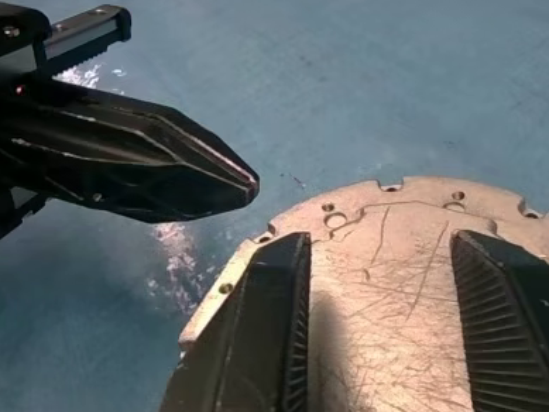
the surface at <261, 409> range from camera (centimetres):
6
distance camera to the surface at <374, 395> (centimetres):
9
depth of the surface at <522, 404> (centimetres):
7
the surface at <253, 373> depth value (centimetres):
7
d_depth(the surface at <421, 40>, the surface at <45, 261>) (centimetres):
4
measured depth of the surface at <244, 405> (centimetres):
6
